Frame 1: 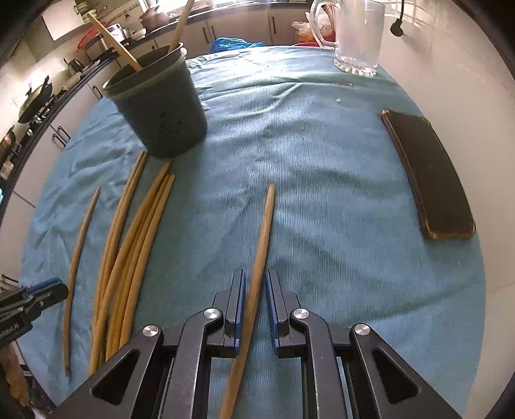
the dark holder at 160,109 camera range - 14.1cm
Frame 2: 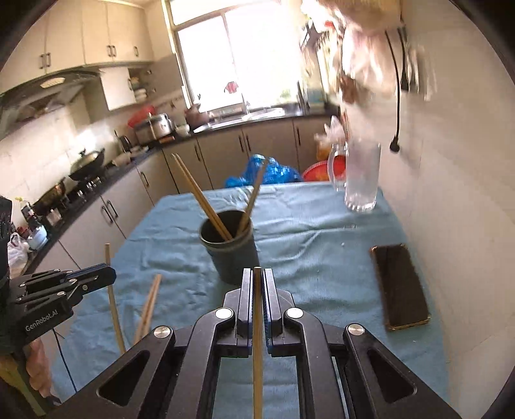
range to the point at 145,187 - 133.6cm
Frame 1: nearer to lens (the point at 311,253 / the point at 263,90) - The point at 311,253
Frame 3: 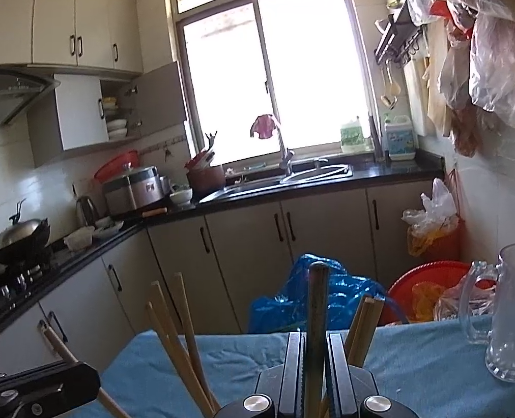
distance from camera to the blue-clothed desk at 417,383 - 29.2cm
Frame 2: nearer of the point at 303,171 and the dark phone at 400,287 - The dark phone at 400,287
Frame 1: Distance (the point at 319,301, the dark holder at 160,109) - 19.4cm
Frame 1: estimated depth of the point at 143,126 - 15.0cm
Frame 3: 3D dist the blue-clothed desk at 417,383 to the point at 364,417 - 31.6cm
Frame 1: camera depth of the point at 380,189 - 14.9cm
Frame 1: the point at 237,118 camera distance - 20.8cm
